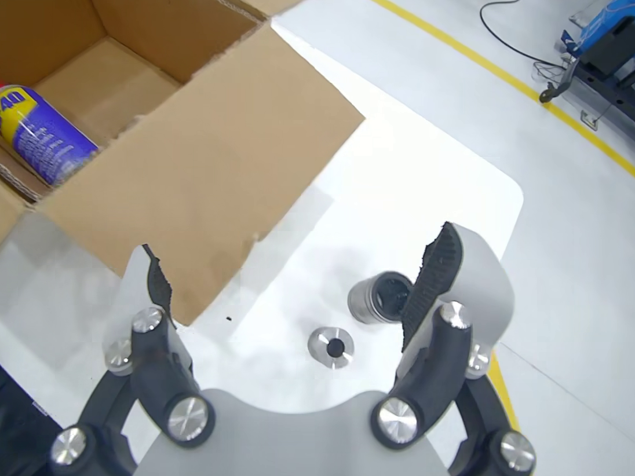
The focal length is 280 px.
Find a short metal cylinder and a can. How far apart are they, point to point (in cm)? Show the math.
Short metal cylinder: at (374, 296), depth ≈ 26.6 cm
Can: at (37, 134), depth ≈ 26.9 cm
Gap in the image plane ≈ 37.6 cm
Depth gap = 26.9 - 26.6 = 0.3 cm
Straight-line distance = √(gap in the image plane² + depth gap²) = √(37.6² + 0.3²) = 37.6 cm
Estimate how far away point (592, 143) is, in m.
1.453
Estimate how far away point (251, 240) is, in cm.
19.8
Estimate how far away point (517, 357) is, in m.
0.959
